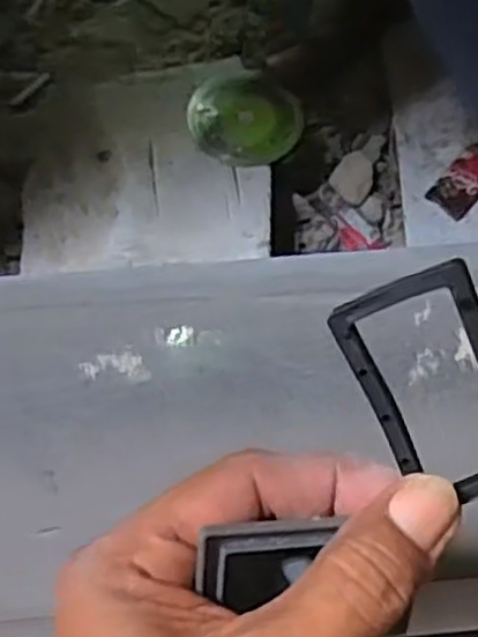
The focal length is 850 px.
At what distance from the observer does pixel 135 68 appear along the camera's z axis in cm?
95.6

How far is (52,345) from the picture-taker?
0.403 m

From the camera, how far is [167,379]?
15.35 inches

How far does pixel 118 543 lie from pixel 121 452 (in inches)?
6.59

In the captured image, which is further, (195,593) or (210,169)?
(210,169)

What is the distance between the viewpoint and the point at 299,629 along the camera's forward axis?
0.181m

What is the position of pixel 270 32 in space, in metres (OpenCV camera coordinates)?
(0.037, -0.297, 0.970)

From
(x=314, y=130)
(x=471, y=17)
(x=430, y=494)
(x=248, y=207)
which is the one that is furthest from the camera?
(x=314, y=130)

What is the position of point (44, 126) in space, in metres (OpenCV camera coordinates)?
(-0.182, -0.175, 0.866)

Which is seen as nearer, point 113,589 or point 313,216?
point 113,589

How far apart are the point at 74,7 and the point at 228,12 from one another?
172 mm

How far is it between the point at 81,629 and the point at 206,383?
0.202 meters

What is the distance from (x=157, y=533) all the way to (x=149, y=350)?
20.0cm

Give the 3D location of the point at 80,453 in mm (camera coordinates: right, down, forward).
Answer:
(-69, 60, 371)

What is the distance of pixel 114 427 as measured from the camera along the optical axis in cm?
37.8

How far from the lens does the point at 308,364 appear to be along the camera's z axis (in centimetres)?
38.9

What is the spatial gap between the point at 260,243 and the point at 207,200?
0.205 feet

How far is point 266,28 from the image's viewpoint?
97.5 cm

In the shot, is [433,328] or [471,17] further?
[471,17]

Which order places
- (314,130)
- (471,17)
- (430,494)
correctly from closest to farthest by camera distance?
(430,494), (471,17), (314,130)

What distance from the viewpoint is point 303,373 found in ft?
1.269

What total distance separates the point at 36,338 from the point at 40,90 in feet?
2.000

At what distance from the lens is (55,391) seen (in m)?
0.389
